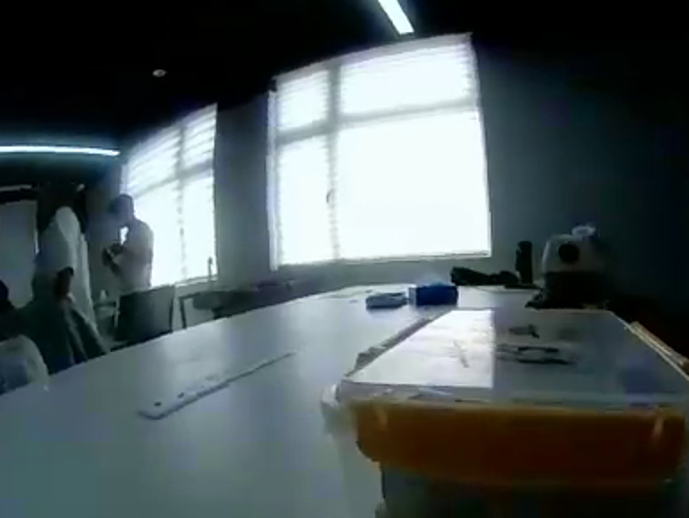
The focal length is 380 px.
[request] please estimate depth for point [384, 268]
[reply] 109.6 in.
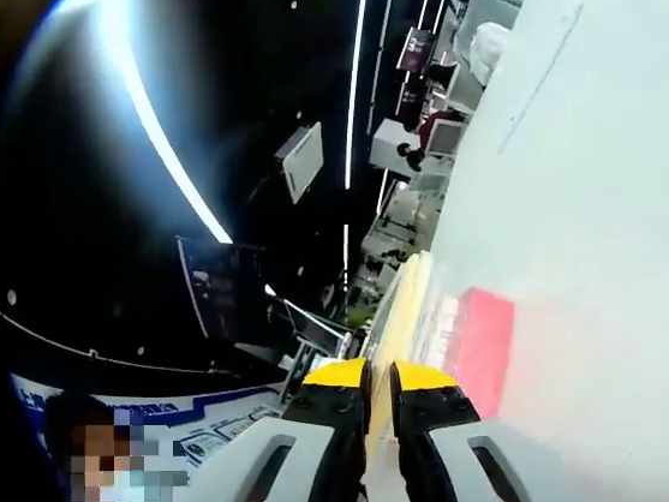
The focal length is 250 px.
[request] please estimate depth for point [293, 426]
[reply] 2.5 in.
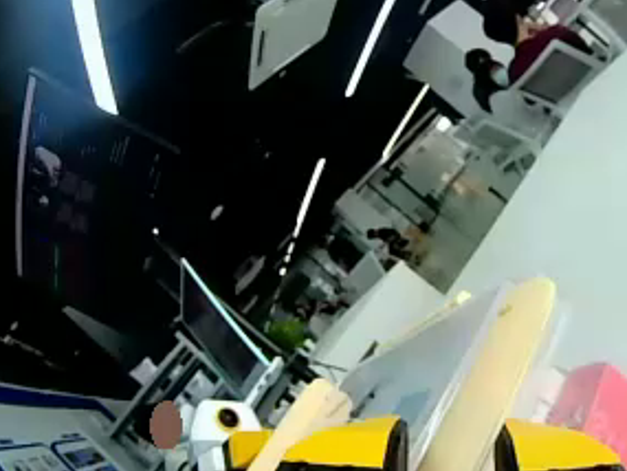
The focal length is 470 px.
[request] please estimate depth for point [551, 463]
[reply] 2.9 in.
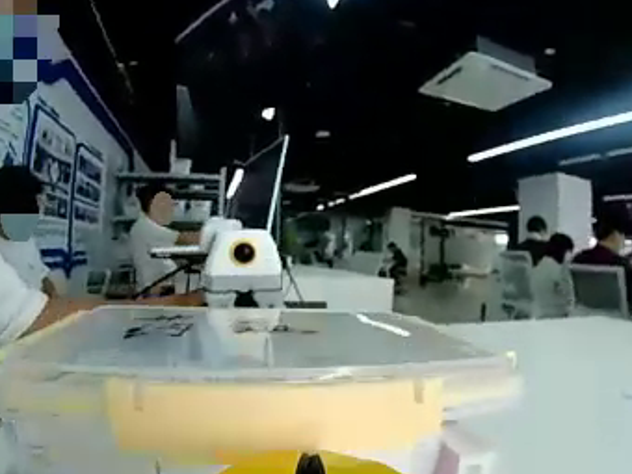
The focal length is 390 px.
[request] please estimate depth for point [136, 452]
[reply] 4.3 in.
